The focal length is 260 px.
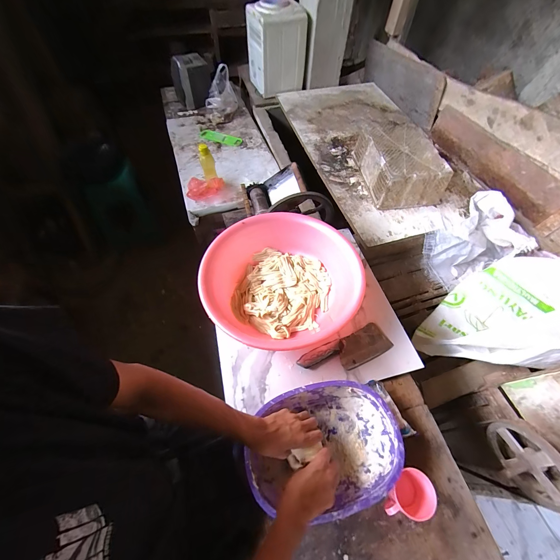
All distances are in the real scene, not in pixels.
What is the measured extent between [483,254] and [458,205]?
0.282 m

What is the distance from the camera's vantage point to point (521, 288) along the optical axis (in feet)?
3.319

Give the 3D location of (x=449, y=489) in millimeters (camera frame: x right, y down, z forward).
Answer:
(348, 431, 530)

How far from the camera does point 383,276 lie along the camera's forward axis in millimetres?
1271

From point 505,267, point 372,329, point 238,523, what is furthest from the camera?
point 505,267

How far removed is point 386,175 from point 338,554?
1.279 metres

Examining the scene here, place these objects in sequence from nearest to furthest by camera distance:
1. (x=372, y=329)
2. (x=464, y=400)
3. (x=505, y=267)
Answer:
1. (x=372, y=329)
2. (x=464, y=400)
3. (x=505, y=267)

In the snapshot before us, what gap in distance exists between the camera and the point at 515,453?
0.700 meters

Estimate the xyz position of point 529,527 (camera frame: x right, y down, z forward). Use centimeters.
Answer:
(108.6, 107.7, 112.1)

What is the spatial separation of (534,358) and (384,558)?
2.317 ft

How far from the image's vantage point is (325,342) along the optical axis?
67.2 centimetres

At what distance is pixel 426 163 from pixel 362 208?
14.60 inches

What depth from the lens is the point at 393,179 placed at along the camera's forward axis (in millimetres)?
1163

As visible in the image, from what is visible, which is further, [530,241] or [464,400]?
[530,241]

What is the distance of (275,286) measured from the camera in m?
0.745

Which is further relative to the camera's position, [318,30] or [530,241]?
[318,30]

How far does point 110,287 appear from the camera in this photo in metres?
1.736

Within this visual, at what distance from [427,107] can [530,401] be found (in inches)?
68.00

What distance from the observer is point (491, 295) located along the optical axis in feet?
3.304

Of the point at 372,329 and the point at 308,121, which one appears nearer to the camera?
the point at 372,329

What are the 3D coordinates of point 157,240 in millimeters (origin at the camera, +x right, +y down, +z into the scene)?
(-848, -273, 1788)

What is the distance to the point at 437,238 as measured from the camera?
120.8cm

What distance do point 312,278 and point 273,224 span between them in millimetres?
203
